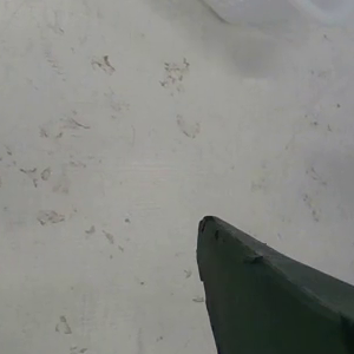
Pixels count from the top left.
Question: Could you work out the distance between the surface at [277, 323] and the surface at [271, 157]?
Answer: 0.416 metres

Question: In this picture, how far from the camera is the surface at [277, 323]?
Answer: 0.100 metres

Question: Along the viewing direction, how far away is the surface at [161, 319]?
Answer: 0.415 metres

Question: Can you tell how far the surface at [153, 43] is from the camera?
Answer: 0.446 metres

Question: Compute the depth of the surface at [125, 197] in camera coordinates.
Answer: 0.409 metres

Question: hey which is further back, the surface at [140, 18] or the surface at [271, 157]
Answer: the surface at [271, 157]

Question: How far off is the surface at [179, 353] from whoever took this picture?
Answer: 0.421 metres

